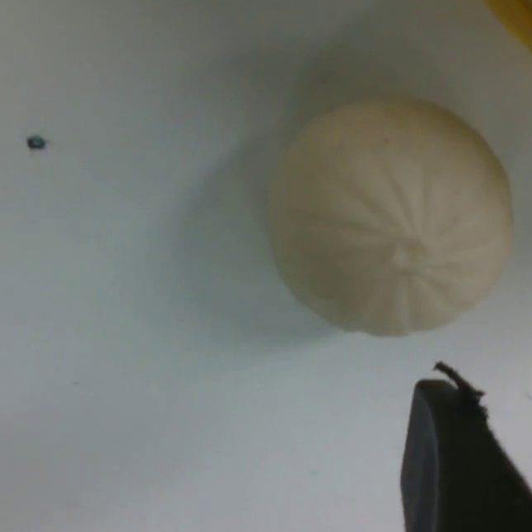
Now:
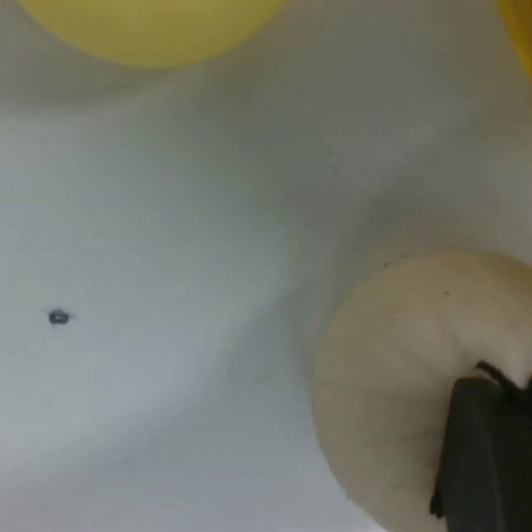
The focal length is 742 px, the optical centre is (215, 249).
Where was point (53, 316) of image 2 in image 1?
[31, 142]
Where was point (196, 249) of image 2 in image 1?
[163, 91]
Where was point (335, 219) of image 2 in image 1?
[288, 67]
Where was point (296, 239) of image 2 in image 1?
[252, 85]
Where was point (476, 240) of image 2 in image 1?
[410, 91]
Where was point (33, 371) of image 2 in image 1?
[13, 200]
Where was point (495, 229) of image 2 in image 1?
[427, 81]
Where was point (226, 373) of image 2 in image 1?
[187, 207]
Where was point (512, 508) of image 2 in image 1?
on the gripper
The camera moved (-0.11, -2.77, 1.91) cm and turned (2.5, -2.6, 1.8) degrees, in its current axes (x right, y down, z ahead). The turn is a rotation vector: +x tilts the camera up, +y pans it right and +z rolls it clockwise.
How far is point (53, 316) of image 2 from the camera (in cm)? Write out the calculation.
In image 1: (31, 142)
Lens distortion: small
With the camera's turn undone = (31, 142) rotated by (-2.5, 2.6, -1.8) degrees = (65, 181)
Disparity in y = 181 - 316 = -135 px
Pixels from centre = 181 - 249 = -68 px
Depth = (focal length * move down - pixels from centre * move ahead) / disparity = (742 * (-2.77) - (-68) * 1.91) / (-135) = (-2055.34 - (-129.88)) / (-135) = -1925.46 / (-135) = 14.3 cm
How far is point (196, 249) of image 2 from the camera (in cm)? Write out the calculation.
In image 1: (163, 91)
Lens distortion: small
With the camera's turn undone = (163, 91) rotated by (-2.5, 2.6, -1.8) degrees = (193, 126)
Disparity in y = 126 - 249 = -123 px
Pixels from centre = 126 - 249 = -123 px
Depth = (focal length * move down - pixels from centre * move ahead) / disparity = (742 * (-2.77) - (-123) * 1.91) / (-123) = (-2055.34 - (-234.93)) / (-123) = -1820.41 / (-123) = 14.8 cm
